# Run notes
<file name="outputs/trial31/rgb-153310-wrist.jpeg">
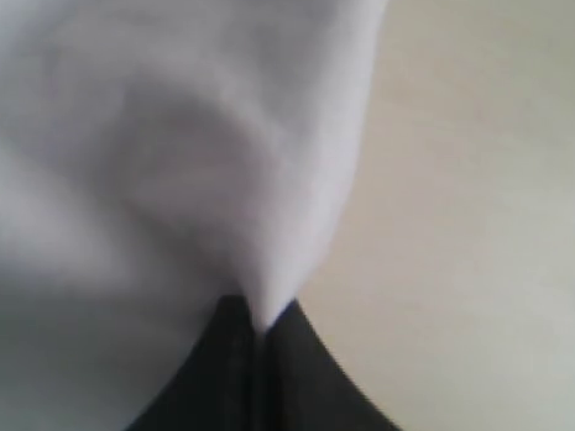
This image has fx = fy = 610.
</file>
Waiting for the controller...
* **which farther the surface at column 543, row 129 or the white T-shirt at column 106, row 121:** The surface at column 543, row 129
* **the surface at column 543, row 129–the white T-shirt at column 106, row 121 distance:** 13.5 centimeters
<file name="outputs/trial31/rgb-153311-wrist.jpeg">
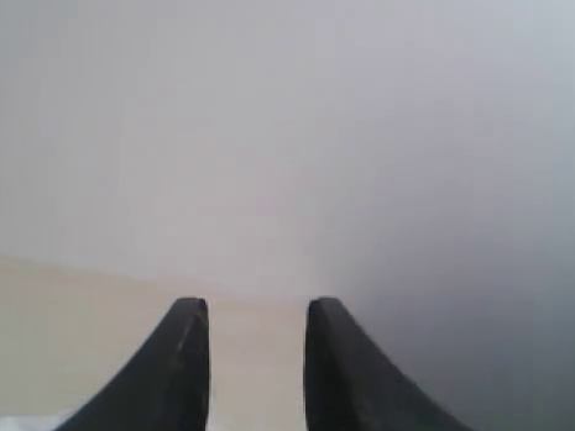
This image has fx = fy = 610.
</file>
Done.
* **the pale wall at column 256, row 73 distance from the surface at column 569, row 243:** 52.2 centimeters
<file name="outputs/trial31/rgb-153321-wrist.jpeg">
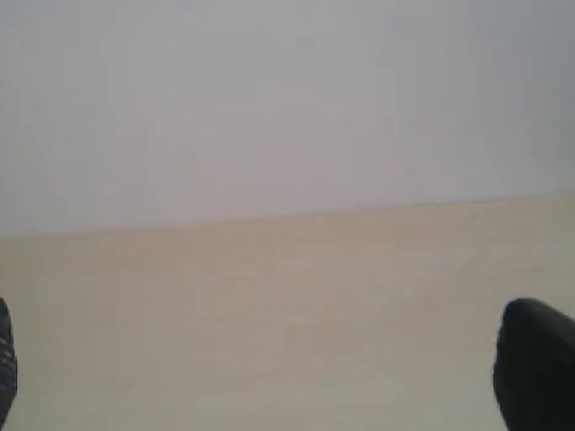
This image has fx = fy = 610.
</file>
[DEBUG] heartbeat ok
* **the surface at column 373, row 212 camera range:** 55.6 centimeters
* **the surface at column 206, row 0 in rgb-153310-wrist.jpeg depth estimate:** 15.4 centimeters
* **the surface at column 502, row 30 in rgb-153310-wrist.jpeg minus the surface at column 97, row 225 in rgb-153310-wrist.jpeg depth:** 4.6 centimeters
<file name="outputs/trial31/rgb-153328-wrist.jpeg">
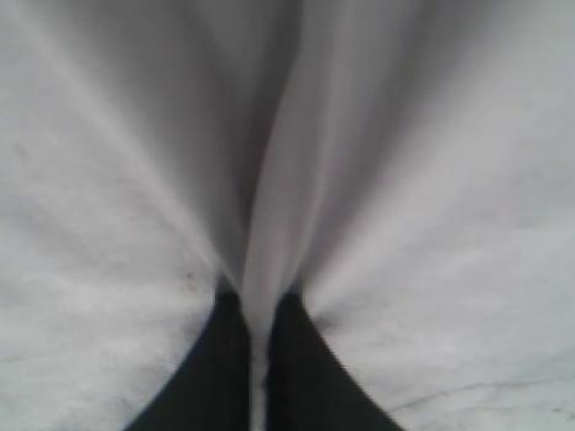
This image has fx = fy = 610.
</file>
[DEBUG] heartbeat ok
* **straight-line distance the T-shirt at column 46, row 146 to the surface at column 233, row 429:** 5.3 centimeters
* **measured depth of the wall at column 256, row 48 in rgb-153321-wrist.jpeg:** 43.1 centimeters
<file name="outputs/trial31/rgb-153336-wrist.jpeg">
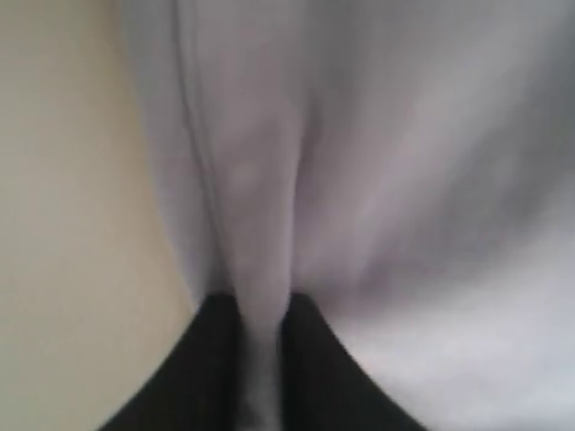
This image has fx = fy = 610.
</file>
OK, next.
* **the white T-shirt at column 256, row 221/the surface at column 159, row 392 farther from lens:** The white T-shirt at column 256, row 221
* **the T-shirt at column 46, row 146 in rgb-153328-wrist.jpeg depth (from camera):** 9.7 centimeters
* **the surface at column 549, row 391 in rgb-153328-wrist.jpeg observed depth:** 14.9 centimeters
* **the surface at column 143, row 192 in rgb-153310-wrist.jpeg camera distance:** 15.1 centimeters
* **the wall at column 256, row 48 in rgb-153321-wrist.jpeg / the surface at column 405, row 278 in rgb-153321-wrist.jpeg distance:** 21.8 centimeters
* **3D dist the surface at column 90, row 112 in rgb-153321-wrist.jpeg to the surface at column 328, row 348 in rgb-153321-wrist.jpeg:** 26.2 centimeters
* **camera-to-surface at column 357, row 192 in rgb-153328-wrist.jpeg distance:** 10.4 centimeters
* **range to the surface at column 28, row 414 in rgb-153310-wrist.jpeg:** 14.6 centimeters
